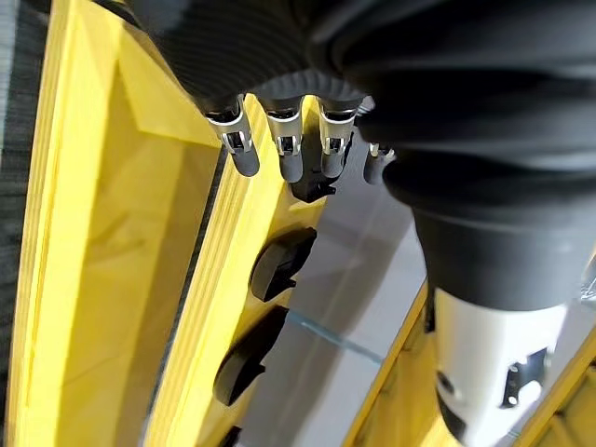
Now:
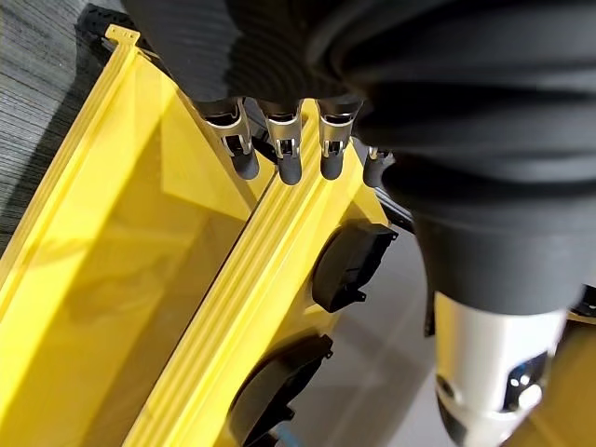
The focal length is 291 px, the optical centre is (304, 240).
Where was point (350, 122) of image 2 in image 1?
on the gripper
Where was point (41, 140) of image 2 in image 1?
[8, 101]
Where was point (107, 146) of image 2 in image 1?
[80, 94]
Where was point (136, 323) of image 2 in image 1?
[150, 253]
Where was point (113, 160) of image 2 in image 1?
[88, 107]
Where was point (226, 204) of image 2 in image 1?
[198, 133]
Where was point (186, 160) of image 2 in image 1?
[151, 95]
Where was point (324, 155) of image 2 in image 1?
on the gripper
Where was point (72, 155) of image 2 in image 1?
[53, 109]
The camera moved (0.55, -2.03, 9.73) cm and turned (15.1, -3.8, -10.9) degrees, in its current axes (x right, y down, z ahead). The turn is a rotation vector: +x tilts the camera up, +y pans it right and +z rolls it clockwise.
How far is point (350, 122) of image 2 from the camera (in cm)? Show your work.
In image 1: it moves with the camera, so can't triangulate
Depth by eye ≈ 14.2 cm
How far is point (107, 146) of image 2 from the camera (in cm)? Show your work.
In image 1: (80, 94)
Lens distortion: small
With the camera's turn undone = (80, 94) rotated by (-15.1, 3.8, 10.9) degrees = (149, 153)
Shift in x = 149 − 107 = 42 px
Pixels from centre = 149 − 304 = -155 px
Depth = (focal length × move right − pixels from centre × move ahead) / shift = (291 × 0.55 − (-155) × 9.73) / 42 = (160.05 − (-1508.15)) / 42 = 1668.2 / 42 = 39.7 cm
